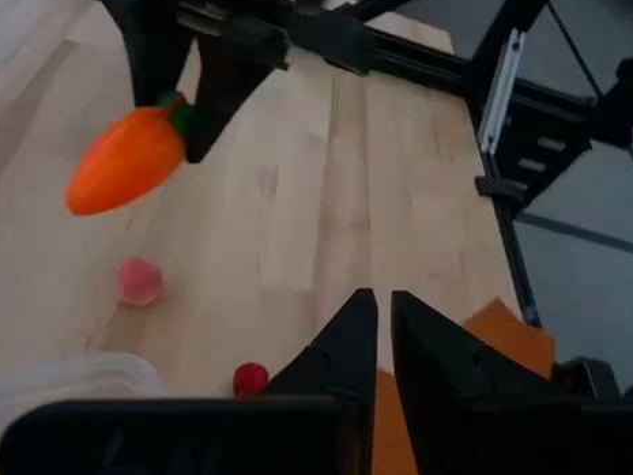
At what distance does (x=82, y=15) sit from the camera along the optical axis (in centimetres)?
48.8

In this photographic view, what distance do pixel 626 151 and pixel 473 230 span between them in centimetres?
251.6

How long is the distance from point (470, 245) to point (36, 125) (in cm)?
40.8

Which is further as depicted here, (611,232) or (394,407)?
(611,232)

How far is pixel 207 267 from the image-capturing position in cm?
34.6

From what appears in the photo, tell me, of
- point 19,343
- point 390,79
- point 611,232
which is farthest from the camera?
point 611,232

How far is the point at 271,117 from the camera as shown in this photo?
0.470 metres

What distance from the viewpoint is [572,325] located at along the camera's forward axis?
4.863 feet

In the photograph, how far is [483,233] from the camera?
1.491 ft

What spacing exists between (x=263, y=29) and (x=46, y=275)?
0.223 m

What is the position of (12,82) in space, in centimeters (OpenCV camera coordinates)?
(-26.8, -13.7, 40.4)

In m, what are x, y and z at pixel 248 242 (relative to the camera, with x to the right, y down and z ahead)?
(-0.056, 0.005, 0.369)

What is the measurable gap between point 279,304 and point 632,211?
2.282m

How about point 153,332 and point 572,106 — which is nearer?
point 153,332

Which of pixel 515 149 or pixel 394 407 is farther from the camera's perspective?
pixel 515 149

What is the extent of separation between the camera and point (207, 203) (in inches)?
15.01

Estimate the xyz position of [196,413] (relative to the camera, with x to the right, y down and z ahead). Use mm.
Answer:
(-10, 14, 36)

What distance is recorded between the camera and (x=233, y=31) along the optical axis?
0.219 meters

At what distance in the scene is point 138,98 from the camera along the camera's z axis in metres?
0.256

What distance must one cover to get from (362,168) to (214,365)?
255 millimetres

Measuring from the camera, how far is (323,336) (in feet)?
0.261

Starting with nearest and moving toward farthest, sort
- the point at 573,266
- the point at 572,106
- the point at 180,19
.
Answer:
the point at 180,19 < the point at 572,106 < the point at 573,266

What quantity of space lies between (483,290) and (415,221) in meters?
0.094
